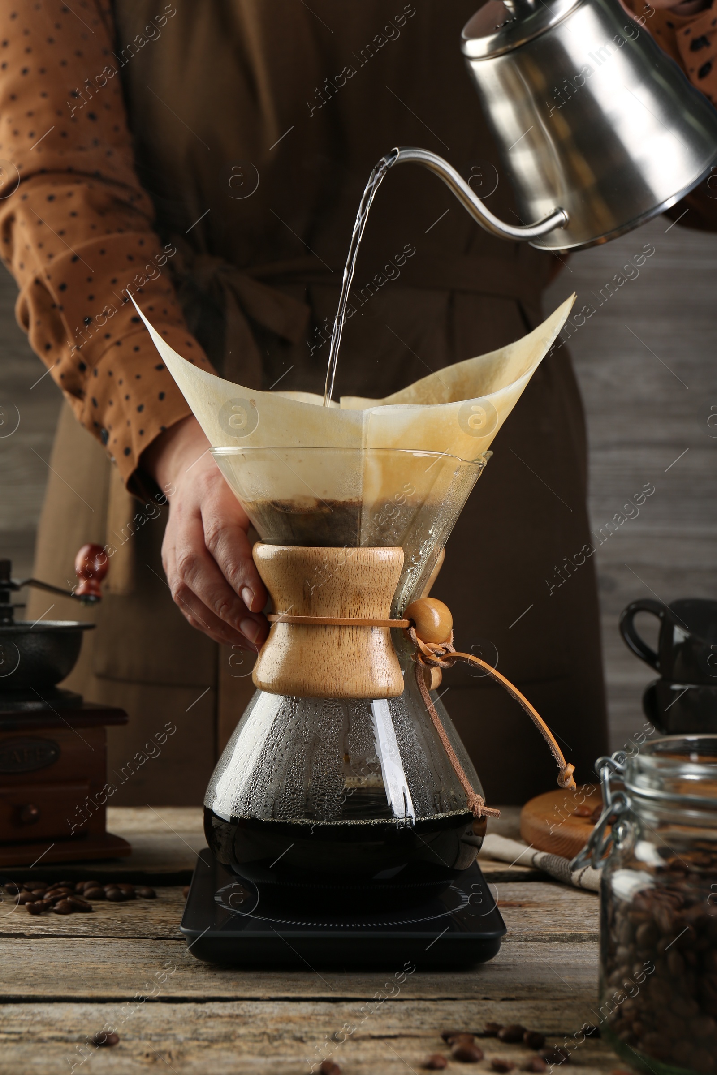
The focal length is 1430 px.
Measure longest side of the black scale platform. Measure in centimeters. Around 14.6 centimeters
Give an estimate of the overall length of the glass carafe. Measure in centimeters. Around 21.1 centimeters
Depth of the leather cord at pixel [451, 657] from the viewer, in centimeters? Around 68.7 centimeters
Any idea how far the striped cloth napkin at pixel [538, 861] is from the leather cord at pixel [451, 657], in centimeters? Around 18.5 centimeters
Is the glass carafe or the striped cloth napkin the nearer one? The glass carafe
